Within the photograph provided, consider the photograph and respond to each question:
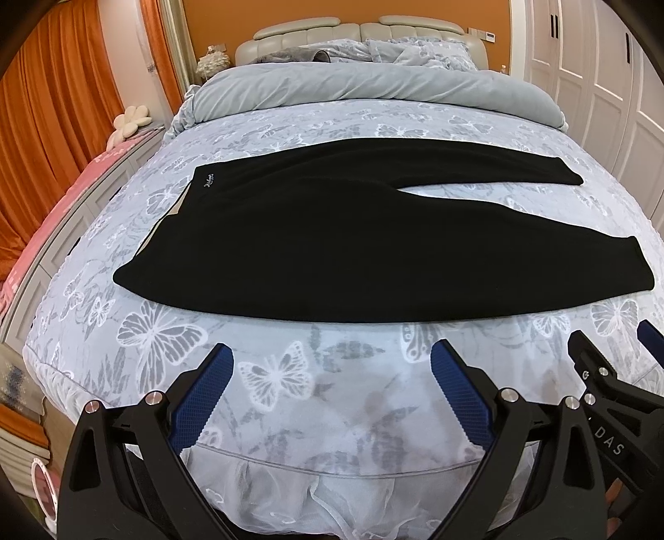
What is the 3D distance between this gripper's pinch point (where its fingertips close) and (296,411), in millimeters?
102

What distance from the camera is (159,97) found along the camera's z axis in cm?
133.4

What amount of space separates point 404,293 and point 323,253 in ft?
0.322

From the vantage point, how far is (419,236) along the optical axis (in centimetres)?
28.2

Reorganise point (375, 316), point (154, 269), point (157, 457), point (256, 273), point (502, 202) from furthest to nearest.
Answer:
point (502, 202), point (154, 269), point (256, 273), point (375, 316), point (157, 457)

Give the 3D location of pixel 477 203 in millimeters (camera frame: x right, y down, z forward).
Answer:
(207, -93, 308)

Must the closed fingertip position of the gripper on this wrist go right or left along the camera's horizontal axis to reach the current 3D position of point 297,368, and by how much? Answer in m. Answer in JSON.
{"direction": "left", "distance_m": 0.029}

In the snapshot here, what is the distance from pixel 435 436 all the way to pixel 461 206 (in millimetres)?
280

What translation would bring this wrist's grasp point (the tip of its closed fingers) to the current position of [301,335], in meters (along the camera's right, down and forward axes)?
(-0.027, 0.026, 0.104)

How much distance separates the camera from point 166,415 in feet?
0.202

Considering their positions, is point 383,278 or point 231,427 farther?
point 383,278

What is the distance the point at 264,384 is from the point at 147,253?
287 mm

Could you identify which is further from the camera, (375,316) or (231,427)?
(375,316)

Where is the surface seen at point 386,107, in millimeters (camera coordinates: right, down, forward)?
(184, -529, 698)

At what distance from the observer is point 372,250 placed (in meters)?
0.275

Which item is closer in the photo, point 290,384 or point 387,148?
point 290,384

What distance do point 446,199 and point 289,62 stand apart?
1158 mm

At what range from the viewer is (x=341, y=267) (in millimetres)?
266

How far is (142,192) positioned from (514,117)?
1297 millimetres

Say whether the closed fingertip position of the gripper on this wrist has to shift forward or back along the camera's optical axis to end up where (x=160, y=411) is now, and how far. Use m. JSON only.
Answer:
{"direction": "back", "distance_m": 0.070}

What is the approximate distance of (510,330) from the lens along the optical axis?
204mm

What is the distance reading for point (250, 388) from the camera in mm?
202

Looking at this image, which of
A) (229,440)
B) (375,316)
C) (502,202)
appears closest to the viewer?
(229,440)

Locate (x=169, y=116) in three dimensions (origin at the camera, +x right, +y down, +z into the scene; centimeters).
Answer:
(-128.5, -122.6, 147.1)

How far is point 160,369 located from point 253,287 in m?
0.144

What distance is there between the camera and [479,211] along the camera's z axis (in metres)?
0.298

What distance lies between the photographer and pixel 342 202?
1.056ft
